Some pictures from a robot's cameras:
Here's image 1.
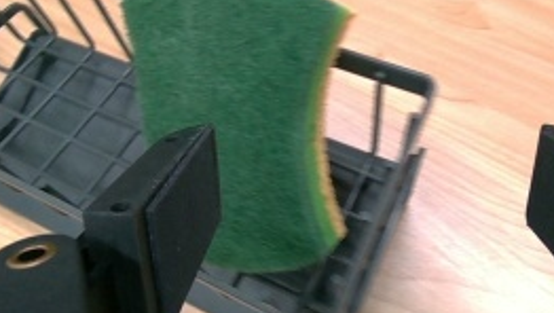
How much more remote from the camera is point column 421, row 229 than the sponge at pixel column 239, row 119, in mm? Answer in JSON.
{"value_mm": 79}
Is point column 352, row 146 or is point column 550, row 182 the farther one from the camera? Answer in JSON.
{"value": "point column 352, row 146"}
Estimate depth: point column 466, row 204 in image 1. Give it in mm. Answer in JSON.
{"value_mm": 232}
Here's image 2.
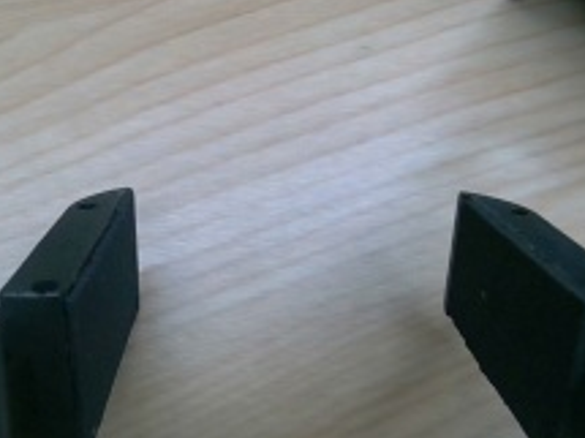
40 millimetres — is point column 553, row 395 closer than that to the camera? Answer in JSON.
{"value": false}
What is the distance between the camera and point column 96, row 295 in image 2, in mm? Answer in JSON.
{"value_mm": 71}
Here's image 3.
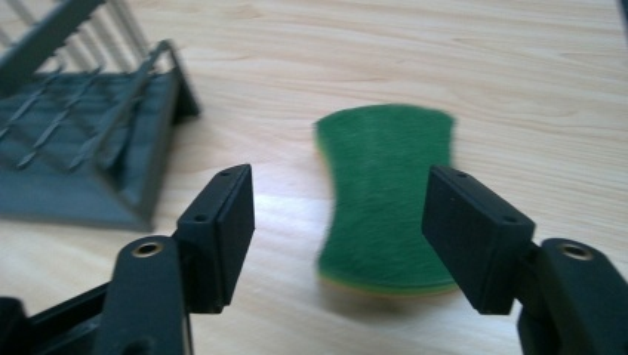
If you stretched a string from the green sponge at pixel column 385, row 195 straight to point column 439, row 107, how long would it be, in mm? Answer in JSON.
{"value_mm": 104}
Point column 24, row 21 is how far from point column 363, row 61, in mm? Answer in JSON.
{"value_mm": 345}
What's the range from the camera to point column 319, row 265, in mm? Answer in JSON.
{"value_mm": 140}
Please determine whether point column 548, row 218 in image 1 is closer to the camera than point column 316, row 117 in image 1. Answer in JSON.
{"value": true}
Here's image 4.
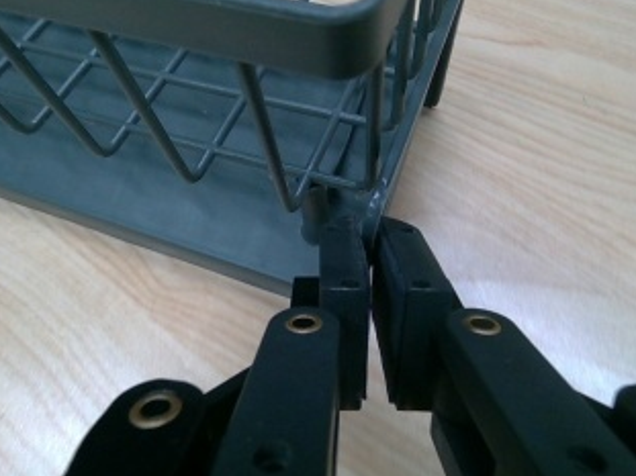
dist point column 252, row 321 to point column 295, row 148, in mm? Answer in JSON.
{"value_mm": 61}
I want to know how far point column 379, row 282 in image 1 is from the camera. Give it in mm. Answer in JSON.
{"value_mm": 219}
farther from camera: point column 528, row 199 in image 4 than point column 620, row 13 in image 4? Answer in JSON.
{"value": false}
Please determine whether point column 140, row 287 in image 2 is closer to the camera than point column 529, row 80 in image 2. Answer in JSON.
{"value": true}
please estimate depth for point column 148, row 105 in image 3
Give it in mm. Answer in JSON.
{"value_mm": 186}
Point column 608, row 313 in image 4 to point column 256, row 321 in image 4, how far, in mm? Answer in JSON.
{"value_mm": 108}
